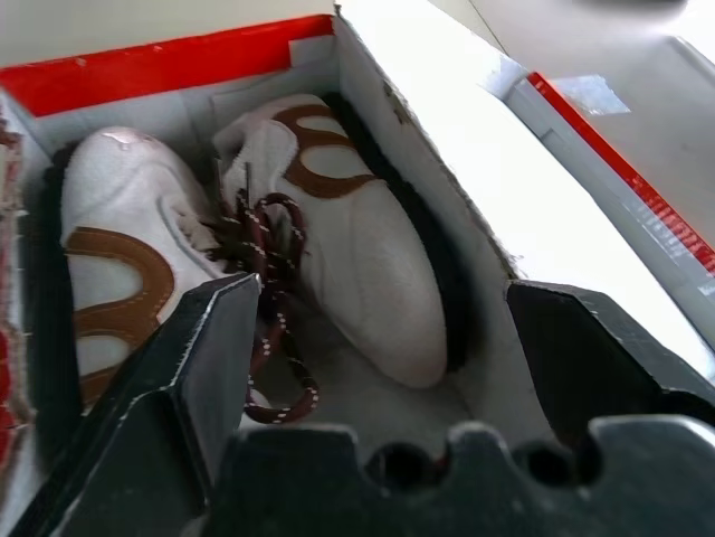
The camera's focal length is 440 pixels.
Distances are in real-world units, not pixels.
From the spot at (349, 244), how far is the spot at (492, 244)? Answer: 0.048 m
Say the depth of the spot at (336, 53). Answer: 0.203 m
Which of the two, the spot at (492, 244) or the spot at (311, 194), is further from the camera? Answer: the spot at (311, 194)
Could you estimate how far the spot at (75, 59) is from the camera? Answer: 0.162 m
